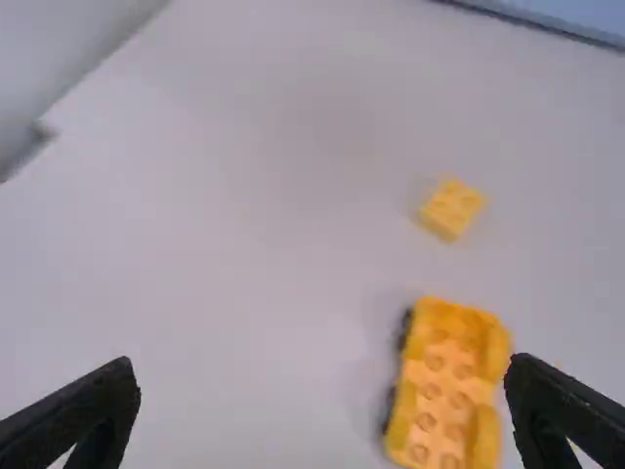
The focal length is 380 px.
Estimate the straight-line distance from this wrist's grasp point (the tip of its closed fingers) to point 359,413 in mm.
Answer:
152

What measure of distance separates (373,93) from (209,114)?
149mm

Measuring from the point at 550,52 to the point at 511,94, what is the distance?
75 mm

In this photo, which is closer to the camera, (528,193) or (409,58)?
(528,193)

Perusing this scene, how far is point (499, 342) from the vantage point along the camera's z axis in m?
0.211

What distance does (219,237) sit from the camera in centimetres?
28.3

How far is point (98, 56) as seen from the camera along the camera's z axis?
15.50 inches

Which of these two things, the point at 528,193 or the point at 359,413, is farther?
the point at 528,193

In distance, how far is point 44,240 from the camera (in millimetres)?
285

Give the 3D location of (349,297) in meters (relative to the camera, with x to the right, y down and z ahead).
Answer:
(0.019, 0.040, 0.260)

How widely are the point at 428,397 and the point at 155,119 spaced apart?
1.022 feet

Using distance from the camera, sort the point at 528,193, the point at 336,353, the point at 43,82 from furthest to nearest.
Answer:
the point at 43,82, the point at 528,193, the point at 336,353

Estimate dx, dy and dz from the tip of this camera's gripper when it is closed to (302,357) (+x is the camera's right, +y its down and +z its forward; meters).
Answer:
(-0.012, 0.041, 0.148)

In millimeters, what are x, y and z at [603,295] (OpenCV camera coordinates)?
(192, 39, 257)

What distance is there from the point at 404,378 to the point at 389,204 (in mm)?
133

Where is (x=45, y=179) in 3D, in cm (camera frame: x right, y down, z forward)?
(-22.8, -4.9, 31.2)

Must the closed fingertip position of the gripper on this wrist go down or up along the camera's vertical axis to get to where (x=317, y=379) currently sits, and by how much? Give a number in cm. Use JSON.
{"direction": "down", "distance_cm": 5.3}

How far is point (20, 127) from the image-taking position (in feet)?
1.150

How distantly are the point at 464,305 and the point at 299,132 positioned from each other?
0.194 meters

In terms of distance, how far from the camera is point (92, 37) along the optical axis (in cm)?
38.1

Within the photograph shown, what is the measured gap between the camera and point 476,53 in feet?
1.207

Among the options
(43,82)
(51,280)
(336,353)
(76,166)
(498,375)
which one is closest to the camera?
(498,375)

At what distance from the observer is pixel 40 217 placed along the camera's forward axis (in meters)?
0.295

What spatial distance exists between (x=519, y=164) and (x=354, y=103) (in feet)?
0.486

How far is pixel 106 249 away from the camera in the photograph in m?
0.281

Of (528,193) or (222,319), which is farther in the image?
(528,193)

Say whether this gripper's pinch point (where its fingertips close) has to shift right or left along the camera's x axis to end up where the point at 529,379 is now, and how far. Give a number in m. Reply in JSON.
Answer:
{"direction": "right", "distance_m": 0.046}
